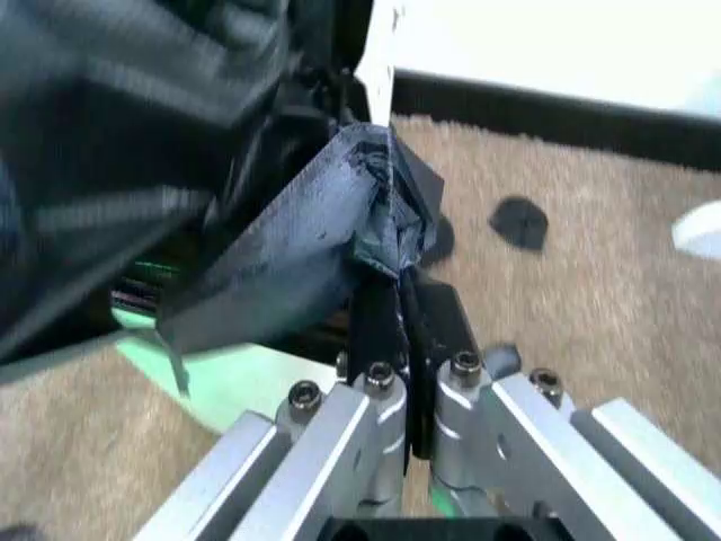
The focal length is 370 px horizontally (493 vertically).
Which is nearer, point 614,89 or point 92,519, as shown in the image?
point 92,519

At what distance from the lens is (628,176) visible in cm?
45.8

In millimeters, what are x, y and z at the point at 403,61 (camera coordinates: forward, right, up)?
(481, 63, 210)

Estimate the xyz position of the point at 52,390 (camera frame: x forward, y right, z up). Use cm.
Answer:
(36.1, -30.2, -8.7)

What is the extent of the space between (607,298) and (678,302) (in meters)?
0.072

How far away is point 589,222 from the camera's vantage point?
16.89 inches

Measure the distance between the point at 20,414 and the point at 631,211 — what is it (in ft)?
2.224

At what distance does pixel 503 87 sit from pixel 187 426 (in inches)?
18.29

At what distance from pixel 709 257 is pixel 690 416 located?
16.0 cm

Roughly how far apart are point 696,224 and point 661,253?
1.46 inches

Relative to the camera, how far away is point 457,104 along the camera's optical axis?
0.492 meters

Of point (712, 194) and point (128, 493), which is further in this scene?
point (712, 194)

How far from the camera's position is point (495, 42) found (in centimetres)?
43.5

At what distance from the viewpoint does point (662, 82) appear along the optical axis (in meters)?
0.414

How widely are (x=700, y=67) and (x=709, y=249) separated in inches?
5.89

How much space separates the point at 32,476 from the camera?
0.326m

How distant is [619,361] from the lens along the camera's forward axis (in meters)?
0.354

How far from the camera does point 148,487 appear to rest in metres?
0.318

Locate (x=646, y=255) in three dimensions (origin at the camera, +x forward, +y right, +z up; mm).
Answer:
(407, 326, 16)

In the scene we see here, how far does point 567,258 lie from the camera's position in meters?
0.408

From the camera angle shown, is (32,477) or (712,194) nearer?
(32,477)
